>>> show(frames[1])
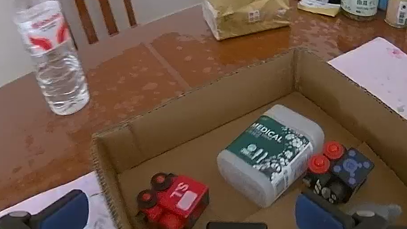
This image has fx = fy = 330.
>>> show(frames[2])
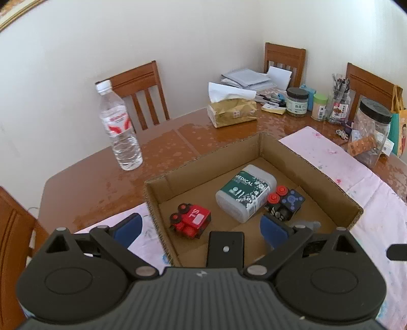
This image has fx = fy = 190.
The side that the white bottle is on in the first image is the left.
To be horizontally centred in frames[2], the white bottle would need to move right.
